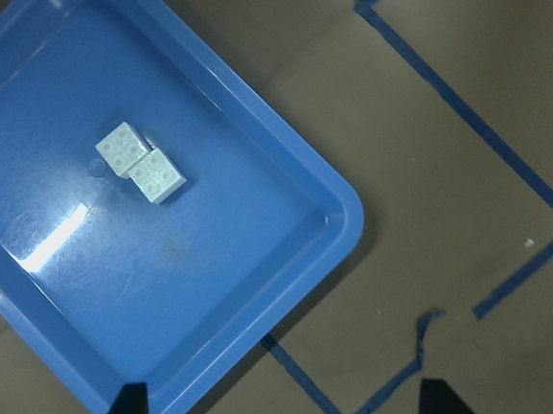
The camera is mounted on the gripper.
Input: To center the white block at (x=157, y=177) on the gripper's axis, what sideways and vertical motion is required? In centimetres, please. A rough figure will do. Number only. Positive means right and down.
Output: [-8, -8]
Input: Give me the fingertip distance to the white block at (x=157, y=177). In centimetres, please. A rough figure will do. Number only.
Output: 23
